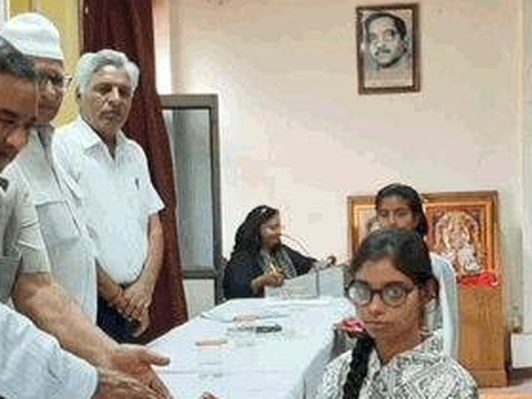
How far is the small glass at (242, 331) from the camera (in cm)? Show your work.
Endpoints: (242, 315), (242, 348)
True size: about 10.9 cm
Size in pixels = 348 - 315 = 33 px
Focal length: about 970 px
Distance = focal length * true size / size in pixels = 970 * 10.9 / 33 = 320.4 cm
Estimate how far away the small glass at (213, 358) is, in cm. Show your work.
Endpoints: (210, 339), (210, 378)
True size: about 10.2 cm
Size in pixels = 378 - 339 = 39 px
Distance = focal length * true size / size in pixels = 970 * 10.2 / 39 = 253.7 cm
